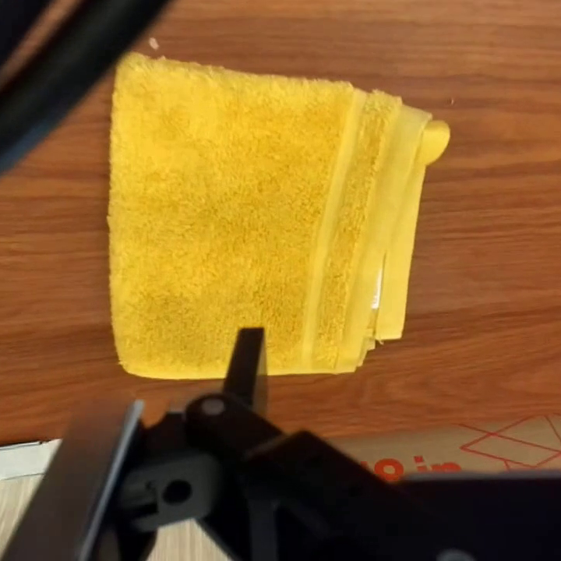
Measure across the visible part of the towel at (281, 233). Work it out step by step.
Physical size: about 17.8 cm
Opposite edges: (109, 210), (411, 252)
Apparent size = sqrt((411 - 109)^2 + (252 - 210)^2) = 305 px
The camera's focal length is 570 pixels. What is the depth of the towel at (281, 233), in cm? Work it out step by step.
Distance from the camera = focal length * physical size / apparent size = 570 * 17.8 / 305 = 33.3 cm
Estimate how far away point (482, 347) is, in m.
0.416
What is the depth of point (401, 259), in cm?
35.2
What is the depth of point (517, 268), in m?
0.393
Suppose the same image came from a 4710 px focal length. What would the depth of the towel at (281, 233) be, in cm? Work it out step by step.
Distance from the camera = focal length * physical size / apparent size = 4710 * 17.8 / 305 = 274.9 cm
